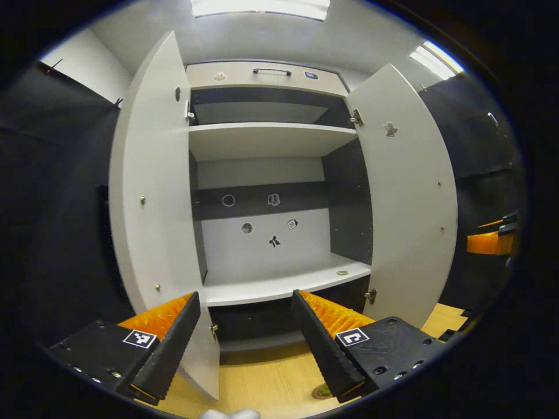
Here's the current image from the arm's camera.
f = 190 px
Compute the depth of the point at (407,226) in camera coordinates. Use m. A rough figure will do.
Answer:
0.36
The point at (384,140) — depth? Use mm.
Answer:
384
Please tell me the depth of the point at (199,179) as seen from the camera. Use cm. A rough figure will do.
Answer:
58
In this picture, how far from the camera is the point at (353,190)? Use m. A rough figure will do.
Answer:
0.56
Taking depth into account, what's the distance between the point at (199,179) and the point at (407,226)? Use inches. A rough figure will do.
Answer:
25
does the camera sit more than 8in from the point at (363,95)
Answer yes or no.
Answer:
Yes.
